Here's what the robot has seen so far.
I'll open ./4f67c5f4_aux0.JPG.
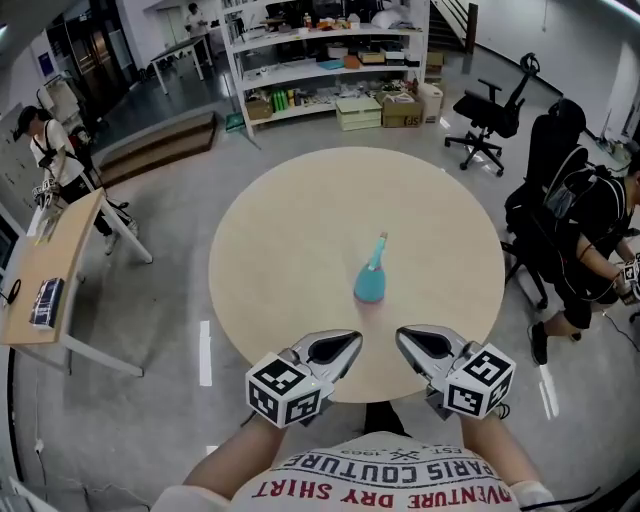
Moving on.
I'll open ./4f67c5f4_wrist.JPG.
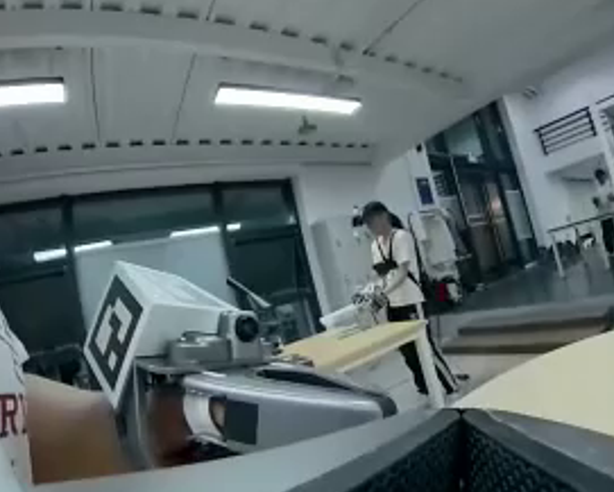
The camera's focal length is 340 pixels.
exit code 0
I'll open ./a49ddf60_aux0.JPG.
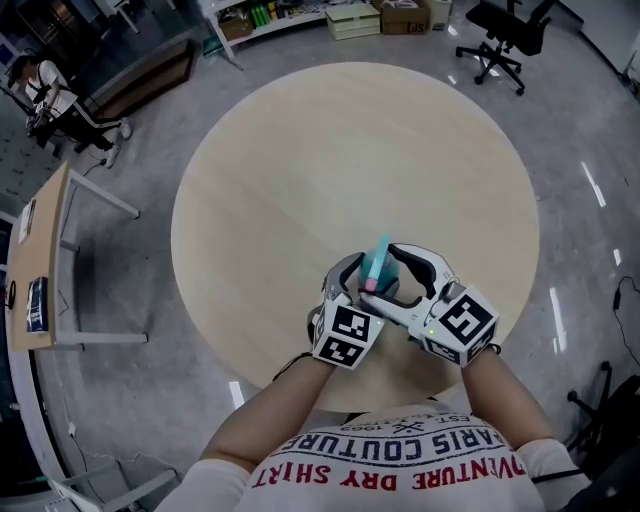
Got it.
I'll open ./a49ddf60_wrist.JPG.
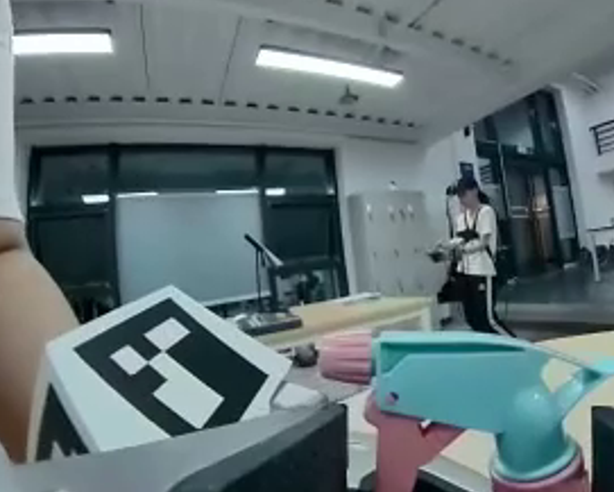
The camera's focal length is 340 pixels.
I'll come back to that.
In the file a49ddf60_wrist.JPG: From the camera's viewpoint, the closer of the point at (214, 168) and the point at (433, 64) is the point at (433, 64).
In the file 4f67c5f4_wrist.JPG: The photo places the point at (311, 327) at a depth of 4.58m.
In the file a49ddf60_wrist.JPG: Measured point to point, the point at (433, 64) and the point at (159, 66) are 2.54m apart.
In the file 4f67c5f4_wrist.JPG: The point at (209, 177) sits 4.22m from the camera.
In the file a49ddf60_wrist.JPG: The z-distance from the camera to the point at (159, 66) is 3.07m.
